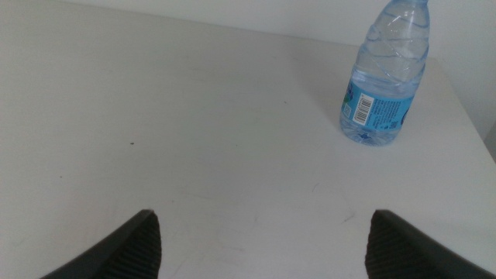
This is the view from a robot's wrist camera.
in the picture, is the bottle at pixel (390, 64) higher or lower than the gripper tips higher
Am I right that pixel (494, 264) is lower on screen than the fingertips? yes
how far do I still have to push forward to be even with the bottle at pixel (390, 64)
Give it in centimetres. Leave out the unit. 22.4
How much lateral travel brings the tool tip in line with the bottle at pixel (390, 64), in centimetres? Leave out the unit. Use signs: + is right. 12.2
